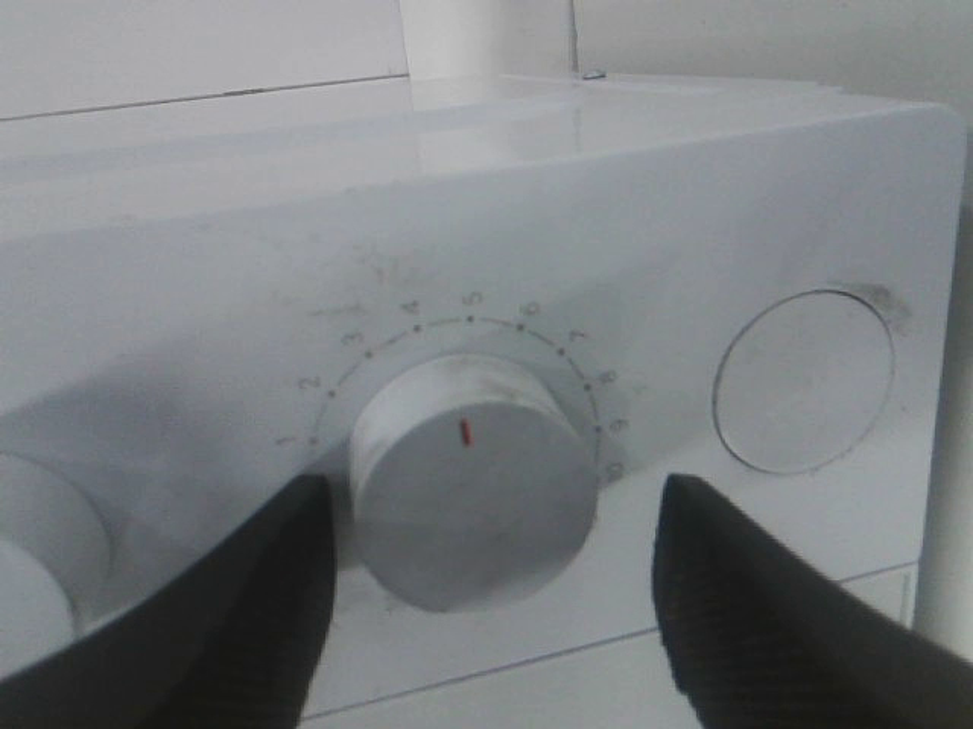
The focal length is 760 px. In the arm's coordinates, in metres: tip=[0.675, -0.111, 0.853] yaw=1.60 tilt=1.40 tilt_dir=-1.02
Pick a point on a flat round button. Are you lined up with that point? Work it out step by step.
Flat round button: at (800, 383)
Spot straight below the gripper: (487, 532)
Error right in the image ~ -0.015 m (measured parallel to the ground, though from here the point appears right of the landing spot)
Error up in the image ~ 0.003 m
Image right, in the arm's axes = (cos(yaw), sin(yaw)) = (cos(1.60), sin(1.60)) = (-0.029, 1.000)
Image up, in the arm's axes = (-sin(yaw), cos(yaw)) = (-1.000, -0.029)
Move = error right * image right + error up * image up = -0.015 * (-0.029, 1.000) + 0.003 * (-1.000, -0.029) = (-0.003, -0.015) m
Goal = tip + move = (0.675, -0.111) + (-0.003, -0.015) = (0.672, -0.126) m
Length of the move = sqrt((-0.003)**2 + (-0.015)**2) = 0.015 m
Lined up (within 0.02 m)? 0.015 < 0.02, so yes
